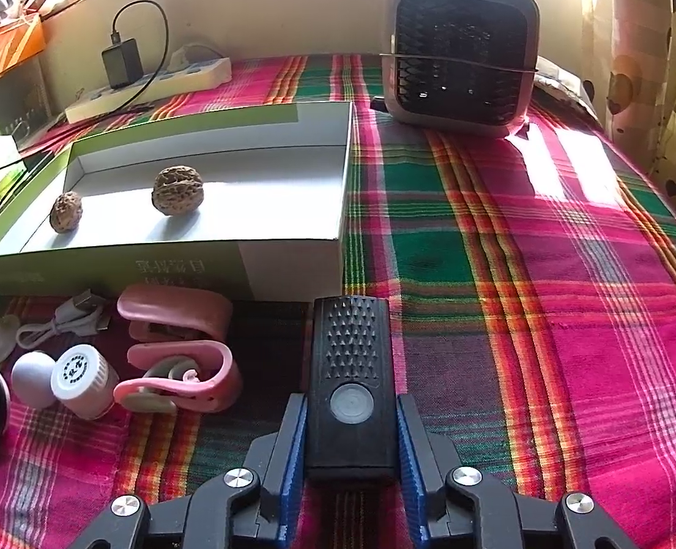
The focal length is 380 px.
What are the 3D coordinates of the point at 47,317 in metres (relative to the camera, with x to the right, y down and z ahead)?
(-0.161, 0.019, 0.161)

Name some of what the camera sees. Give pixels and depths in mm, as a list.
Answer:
- black remote (350,384): 110 mm
- box (289,261): 143 mm

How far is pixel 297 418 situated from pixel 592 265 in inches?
6.86

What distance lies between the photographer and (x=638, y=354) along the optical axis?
0.434 feet

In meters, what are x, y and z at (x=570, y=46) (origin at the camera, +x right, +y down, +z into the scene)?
(0.360, -0.373, 0.432)

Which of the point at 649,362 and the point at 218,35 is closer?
the point at 649,362

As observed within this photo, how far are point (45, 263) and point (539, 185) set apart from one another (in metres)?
0.303

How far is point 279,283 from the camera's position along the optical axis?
0.498ft

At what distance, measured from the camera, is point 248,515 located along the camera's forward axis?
6.7 cm

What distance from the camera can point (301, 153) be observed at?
252 millimetres

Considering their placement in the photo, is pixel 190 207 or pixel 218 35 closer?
pixel 190 207

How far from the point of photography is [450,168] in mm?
239

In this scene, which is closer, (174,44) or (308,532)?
(308,532)

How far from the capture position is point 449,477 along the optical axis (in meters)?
0.073

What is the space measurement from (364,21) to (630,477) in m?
0.584

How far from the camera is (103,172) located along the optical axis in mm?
269

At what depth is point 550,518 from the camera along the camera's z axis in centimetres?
6.0

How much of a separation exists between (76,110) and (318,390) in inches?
21.98
